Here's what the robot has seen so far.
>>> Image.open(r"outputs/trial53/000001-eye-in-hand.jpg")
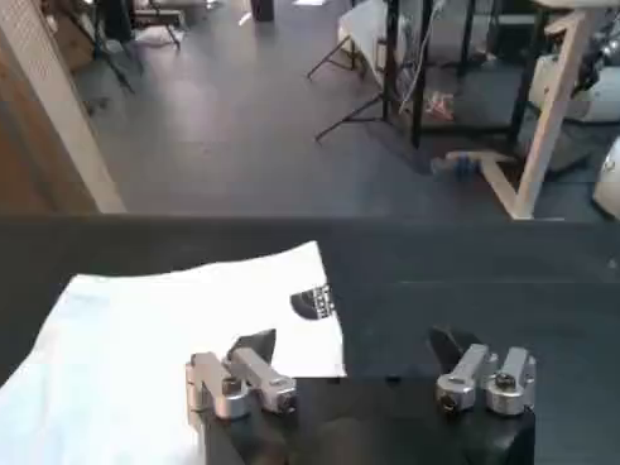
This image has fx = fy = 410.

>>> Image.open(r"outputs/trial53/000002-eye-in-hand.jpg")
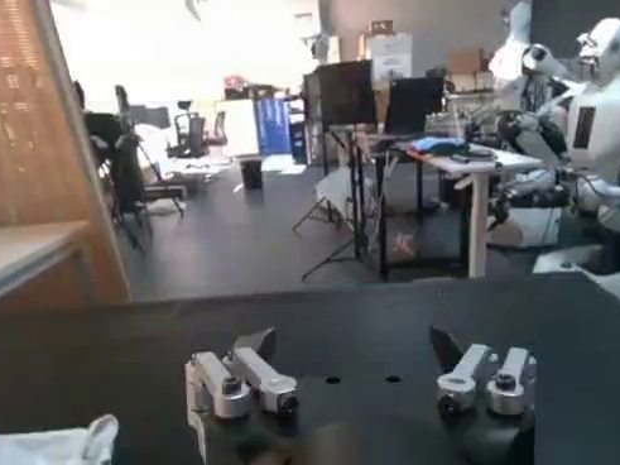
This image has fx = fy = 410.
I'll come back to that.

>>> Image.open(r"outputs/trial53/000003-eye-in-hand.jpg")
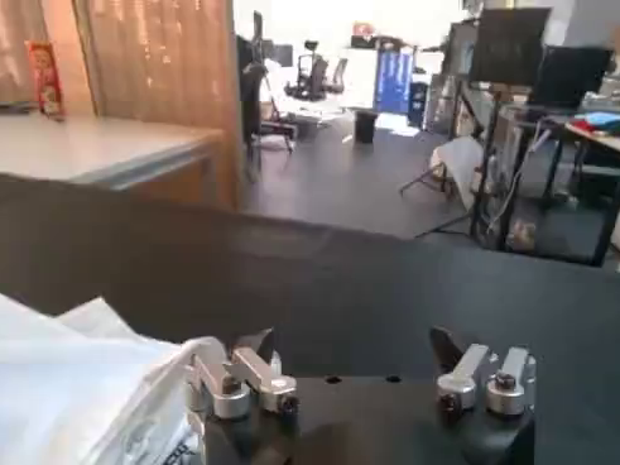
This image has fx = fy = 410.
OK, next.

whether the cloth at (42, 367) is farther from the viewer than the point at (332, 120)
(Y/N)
N
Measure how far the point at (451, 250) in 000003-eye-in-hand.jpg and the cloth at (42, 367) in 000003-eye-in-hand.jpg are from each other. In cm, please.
roughly 42.7 centimetres
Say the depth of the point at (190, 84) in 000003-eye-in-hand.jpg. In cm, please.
roughly 130.5 centimetres
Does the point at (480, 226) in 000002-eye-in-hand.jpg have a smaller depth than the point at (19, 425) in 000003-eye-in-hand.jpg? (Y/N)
N
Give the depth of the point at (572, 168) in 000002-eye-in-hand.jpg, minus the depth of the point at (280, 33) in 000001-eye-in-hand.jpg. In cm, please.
-242.7 centimetres
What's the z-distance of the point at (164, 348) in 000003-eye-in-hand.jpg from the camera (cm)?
roughly 32.2 centimetres
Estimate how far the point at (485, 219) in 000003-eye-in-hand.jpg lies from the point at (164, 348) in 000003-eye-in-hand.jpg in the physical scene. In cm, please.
roughly 231.1 centimetres
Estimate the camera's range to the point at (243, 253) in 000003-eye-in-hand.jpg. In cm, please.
roughly 49.2 centimetres
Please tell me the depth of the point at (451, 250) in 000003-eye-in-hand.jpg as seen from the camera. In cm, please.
roughly 50.8 centimetres
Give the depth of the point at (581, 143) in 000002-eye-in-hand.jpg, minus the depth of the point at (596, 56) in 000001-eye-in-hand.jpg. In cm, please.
27.3 centimetres
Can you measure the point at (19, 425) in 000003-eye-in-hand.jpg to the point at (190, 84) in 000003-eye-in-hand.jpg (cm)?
roughly 121.9 centimetres
